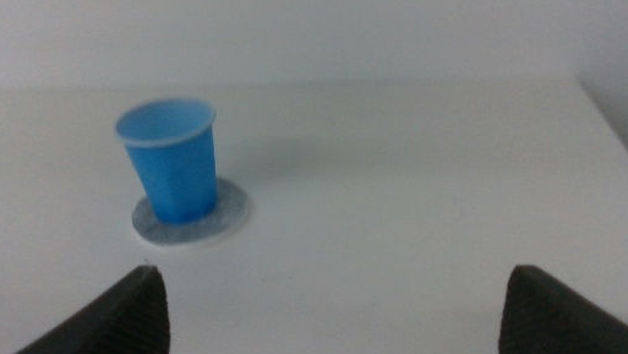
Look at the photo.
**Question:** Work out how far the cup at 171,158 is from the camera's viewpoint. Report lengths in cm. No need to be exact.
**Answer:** around 37 cm

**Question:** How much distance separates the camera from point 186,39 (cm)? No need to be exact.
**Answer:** around 61 cm

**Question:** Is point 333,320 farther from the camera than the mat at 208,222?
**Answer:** no

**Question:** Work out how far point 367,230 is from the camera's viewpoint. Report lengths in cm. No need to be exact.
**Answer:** around 40 cm

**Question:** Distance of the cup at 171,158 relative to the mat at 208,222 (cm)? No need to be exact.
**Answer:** around 7 cm

